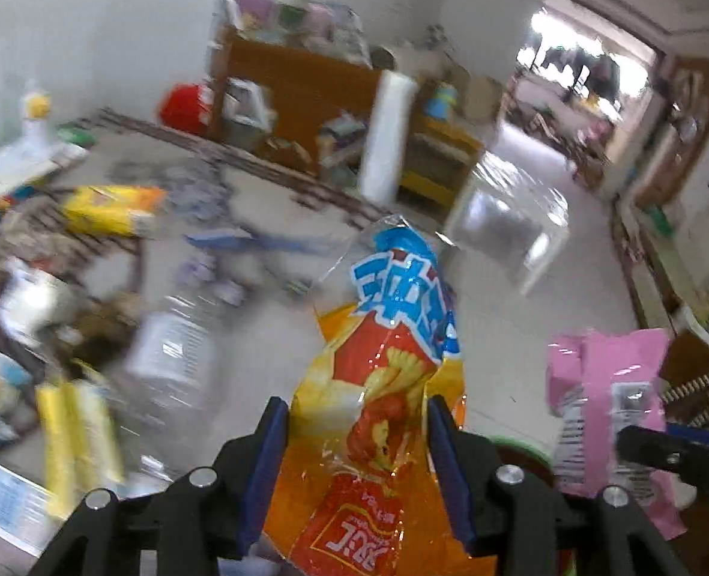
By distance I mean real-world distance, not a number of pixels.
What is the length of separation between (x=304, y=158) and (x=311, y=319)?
1.186 ft

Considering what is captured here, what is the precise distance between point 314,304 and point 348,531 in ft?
0.949

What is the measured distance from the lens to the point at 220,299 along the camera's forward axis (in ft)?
1.171

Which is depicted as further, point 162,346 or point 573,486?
point 162,346

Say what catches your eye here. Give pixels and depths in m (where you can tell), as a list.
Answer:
- table (265, 193): 0.515 m
- wooden shelf (295, 92): 0.562 m
- orange snack bag (378, 415): 0.106 m
- clear plastic bottle (168, 349)

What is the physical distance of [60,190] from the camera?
42.8 cm

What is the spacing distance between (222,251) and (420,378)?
0.348 metres

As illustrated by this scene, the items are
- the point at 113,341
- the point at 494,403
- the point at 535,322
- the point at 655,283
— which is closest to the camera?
the point at 113,341

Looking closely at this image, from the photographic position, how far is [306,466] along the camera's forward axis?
0.110m

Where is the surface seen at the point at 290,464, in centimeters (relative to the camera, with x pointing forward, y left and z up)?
(11.1, 2.1, -5.8)

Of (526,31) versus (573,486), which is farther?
(526,31)

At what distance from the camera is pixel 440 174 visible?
184.0 centimetres

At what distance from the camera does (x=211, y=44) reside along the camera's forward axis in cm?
88.9

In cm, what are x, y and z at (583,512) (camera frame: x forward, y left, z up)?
(6.1, -5.3, -5.1)

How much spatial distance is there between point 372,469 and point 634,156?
4.922 meters

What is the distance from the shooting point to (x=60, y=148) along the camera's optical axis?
44.9 cm

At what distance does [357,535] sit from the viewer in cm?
10.0

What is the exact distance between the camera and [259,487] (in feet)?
0.245
